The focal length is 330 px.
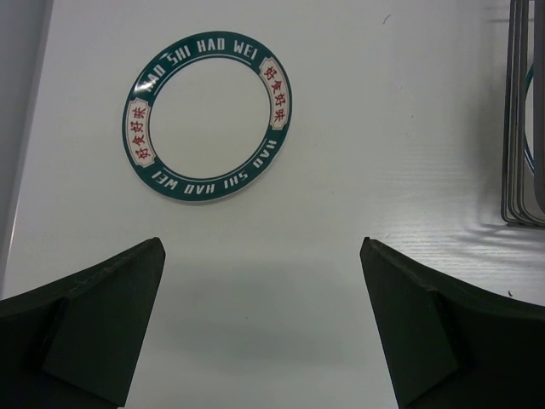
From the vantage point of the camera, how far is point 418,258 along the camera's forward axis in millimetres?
282

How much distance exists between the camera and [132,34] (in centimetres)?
39.0

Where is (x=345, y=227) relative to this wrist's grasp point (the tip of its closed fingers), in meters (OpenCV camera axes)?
(0.069, 0.002, 0.150)

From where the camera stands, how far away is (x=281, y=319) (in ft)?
0.972

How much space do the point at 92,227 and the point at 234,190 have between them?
0.164 meters

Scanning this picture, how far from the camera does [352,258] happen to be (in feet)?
0.962

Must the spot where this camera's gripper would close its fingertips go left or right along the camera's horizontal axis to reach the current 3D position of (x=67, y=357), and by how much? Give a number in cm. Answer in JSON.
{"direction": "left", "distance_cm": 4.5}

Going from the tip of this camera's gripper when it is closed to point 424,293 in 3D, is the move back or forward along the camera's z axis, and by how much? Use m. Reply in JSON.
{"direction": "back", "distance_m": 0.060}

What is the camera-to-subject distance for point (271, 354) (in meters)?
0.293

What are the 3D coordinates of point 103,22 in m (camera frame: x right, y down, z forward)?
(-0.210, -0.222, 0.403)

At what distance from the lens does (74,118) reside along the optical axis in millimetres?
385

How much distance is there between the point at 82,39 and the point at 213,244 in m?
0.310

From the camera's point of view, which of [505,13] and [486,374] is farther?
[505,13]

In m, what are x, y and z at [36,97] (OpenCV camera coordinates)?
(-0.293, -0.131, 0.404)

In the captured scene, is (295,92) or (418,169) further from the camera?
(295,92)

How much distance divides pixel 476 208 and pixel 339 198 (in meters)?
0.115

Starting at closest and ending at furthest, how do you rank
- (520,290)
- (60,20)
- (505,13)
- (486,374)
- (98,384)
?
(486,374)
(98,384)
(520,290)
(505,13)
(60,20)

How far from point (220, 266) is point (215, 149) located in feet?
0.381

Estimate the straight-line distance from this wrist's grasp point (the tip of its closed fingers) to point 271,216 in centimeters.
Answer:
16.6

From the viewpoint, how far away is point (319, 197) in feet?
1.013

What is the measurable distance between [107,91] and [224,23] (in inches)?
6.09

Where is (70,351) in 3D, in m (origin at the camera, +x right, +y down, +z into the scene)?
(-0.052, 0.037, 0.083)

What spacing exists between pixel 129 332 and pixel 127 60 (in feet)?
1.188

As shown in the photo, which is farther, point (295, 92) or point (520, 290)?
point (295, 92)

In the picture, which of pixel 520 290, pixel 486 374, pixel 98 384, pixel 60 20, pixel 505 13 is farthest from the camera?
pixel 60 20

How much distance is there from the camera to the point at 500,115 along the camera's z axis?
0.947 ft

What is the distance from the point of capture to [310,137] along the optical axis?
32.1 cm
